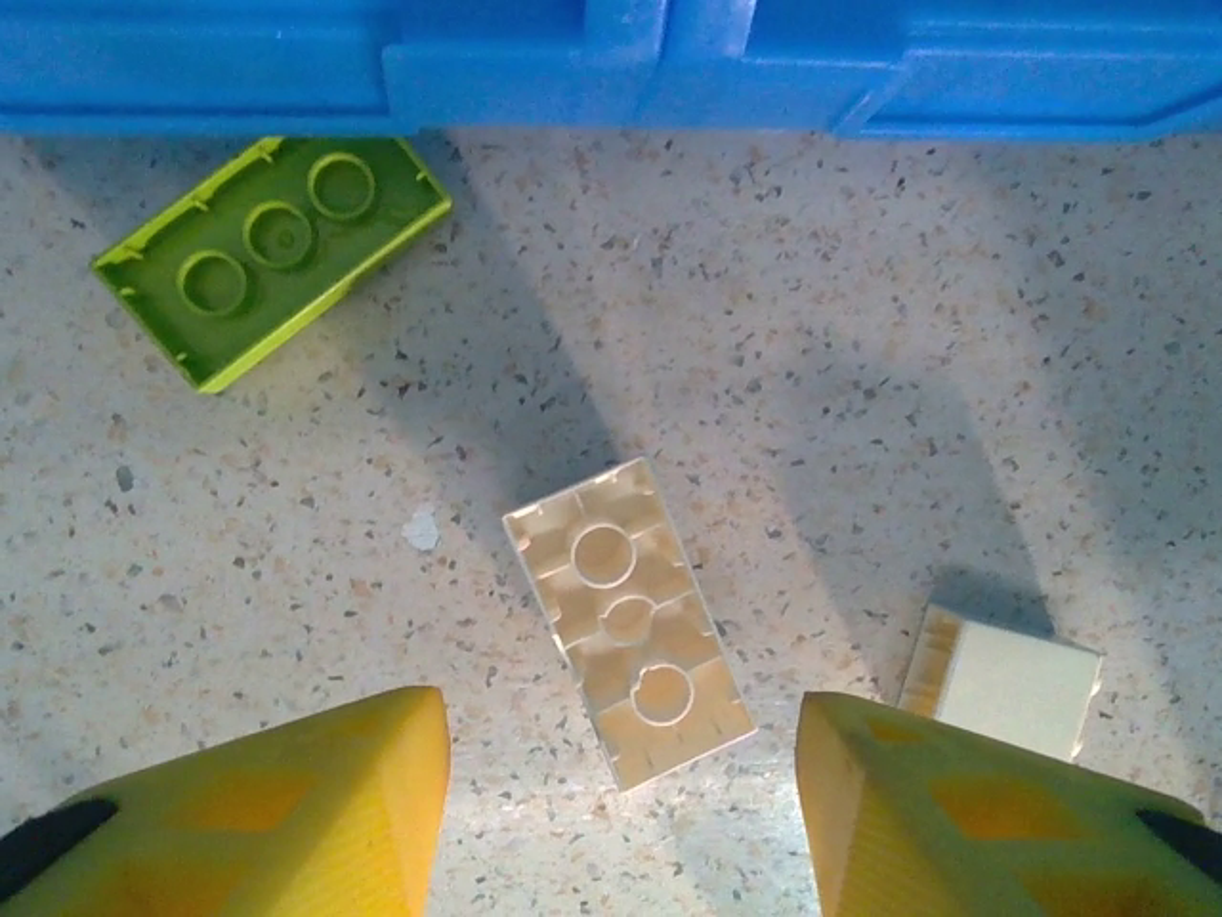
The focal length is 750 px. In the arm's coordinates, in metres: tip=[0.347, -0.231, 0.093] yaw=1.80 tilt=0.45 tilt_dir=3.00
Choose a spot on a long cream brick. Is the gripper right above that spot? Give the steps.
Long cream brick: at (627, 621)
Spot straight below the gripper: (572, 611)
Offset right in the image ≈ 0.012 m
Offset up in the image ≈ -0.003 m
Image right, in the arm's axes = (cos(yaw), sin(yaw)) = (cos(1.80), sin(1.80)) = (-0.227, 0.974)
Image up, in the arm's axes = (-sin(yaw), cos(yaw)) = (-0.974, -0.227)
Move = offset right × image right + offset up × image up = 0.012 × (-0.227, 0.974) + (-0.003) × (-0.974, -0.227) = (0.000, 0.012) m
Target = tip + move = (0.347, -0.231) + (0.000, 0.012) = (0.347, -0.219) m
Length of the move = √(0.000² + 0.012²) = 0.012 m
Lined up (within 0.02 m)? 0.012 < 0.02, so yes
